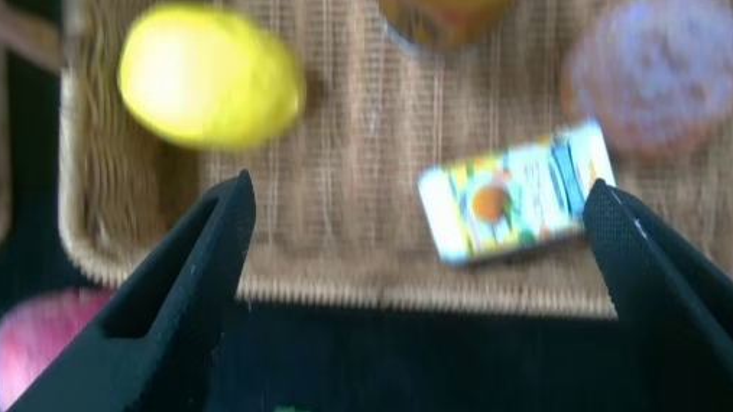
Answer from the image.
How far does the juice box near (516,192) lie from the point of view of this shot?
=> 19.9 cm.
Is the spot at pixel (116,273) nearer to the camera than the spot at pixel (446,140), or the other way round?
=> The spot at pixel (116,273).
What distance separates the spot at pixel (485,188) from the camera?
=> 20.0 cm.
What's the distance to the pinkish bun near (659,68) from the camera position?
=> 17.9 cm.
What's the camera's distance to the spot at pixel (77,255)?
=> 19.4 cm.
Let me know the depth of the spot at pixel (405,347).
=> 25.3 cm.
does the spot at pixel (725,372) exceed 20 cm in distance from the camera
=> Nope.
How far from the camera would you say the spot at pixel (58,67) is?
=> 19.2 cm.
